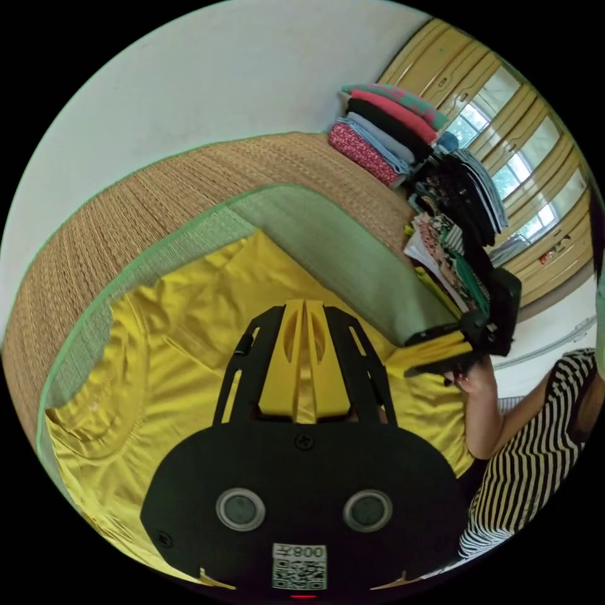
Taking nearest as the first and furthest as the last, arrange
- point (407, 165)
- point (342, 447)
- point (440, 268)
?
1. point (342, 447)
2. point (440, 268)
3. point (407, 165)

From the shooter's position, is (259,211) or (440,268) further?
(440,268)

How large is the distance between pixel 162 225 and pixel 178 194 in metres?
0.081

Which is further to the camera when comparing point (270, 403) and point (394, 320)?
point (394, 320)

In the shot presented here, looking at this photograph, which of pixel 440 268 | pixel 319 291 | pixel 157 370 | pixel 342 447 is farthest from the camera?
pixel 440 268

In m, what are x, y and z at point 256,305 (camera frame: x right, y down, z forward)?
(-0.059, -0.002, 0.200)

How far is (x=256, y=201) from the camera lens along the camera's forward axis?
271mm

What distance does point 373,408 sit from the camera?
6.0cm

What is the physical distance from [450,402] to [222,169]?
25.97 inches

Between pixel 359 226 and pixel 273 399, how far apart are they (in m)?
0.379

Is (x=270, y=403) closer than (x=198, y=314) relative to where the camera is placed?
Yes

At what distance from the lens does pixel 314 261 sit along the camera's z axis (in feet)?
0.870

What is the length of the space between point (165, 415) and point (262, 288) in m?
0.182

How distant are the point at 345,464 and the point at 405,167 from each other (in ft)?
2.545

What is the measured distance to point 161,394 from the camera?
13.0 cm

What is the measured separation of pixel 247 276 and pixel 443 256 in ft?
1.386

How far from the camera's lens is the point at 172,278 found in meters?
0.174

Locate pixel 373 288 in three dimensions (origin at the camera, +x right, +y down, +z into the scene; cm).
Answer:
(11.5, -3.3, 29.2)

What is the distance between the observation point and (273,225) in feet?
0.865

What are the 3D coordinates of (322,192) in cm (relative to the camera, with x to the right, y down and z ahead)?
(3.8, -26.6, 36.0)

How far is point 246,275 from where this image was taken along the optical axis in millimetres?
208

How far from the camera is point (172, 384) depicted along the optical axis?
140mm

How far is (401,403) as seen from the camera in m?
0.210
